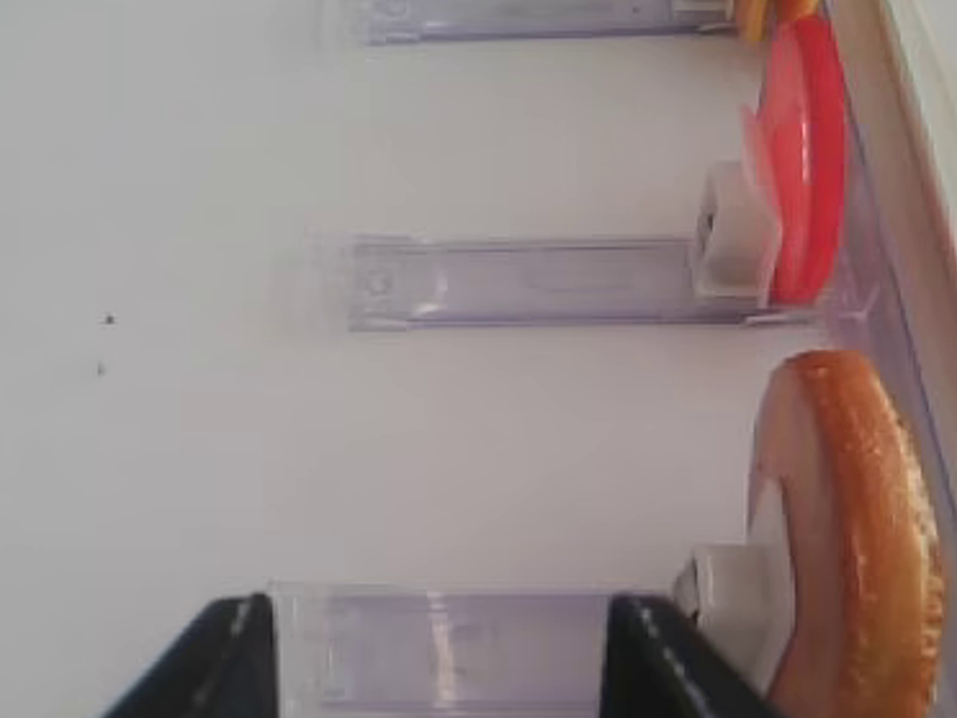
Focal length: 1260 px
Across and up/down, how far is the slice @ [852, 683] from where the TCP is pointing? (in centimetres) Return JSON. Count right and down as positive.
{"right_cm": 8.0, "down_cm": 7.5}
How far is the slice @ [852, 683] in front of your fingers, counting only the gripper's forward direction? (in centimetres) Return JSON.
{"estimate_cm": 9.8}
